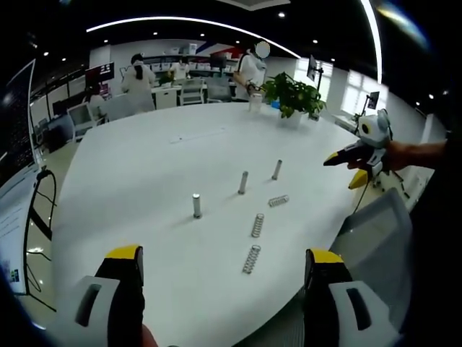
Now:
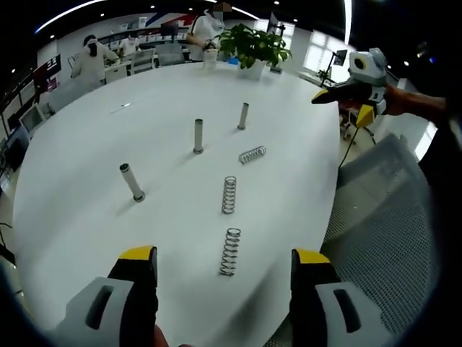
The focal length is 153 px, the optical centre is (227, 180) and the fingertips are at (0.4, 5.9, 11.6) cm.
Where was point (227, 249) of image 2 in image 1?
[250, 258]
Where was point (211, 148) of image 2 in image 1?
[250, 190]
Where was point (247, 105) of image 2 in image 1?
[281, 161]
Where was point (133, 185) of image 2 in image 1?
[197, 207]
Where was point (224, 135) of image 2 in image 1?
[261, 182]
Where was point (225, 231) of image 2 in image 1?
[250, 247]
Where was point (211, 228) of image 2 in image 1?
[242, 243]
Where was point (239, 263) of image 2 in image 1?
[256, 267]
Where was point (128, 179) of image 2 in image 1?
[197, 204]
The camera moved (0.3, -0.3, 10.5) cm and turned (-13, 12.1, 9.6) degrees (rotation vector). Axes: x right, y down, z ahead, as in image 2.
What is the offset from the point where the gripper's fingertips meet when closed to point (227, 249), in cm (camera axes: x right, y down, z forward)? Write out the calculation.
Same point in image 1: (250, 258)
Lens distortion: too large to triangulate
Depth by eye ~ 15.0 cm
Right of the camera ~ 0.1 cm
Down from the camera ~ 7.3 cm
Offset = (right, down, depth) - fingertips = (0.1, 7.3, 15.0) - (0.4, 5.9, 11.6) = (-0.3, 1.4, 3.4) cm
Is that point where the fingertips would close? no
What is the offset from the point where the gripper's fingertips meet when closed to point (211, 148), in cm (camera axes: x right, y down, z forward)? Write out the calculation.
Same point in image 1: (250, 190)
Lens distortion: small
Corrected for the turn = (250, 190) rotated by (13, -12.1, -9.6) degrees = (216, 154)
Parallax in y = 154 - 148 = 6 px, too small to triangulate
Depth by eye ~ 25.4 cm
Right of the camera = (x - centre x) * depth / focal length = (211 - 227) * 25.4 / 153 = -2.7 cm
Down from the camera = (y - centre y) * depth / focal length = (148 - 180) * 25.4 / 153 = -5.3 cm
Offset = (right, down, depth) - fingertips = (-2.7, -5.3, 25.4) - (0.4, 5.9, 11.6) = (-3.1, -11.2, 13.8) cm
Is that point where the fingertips would close? no
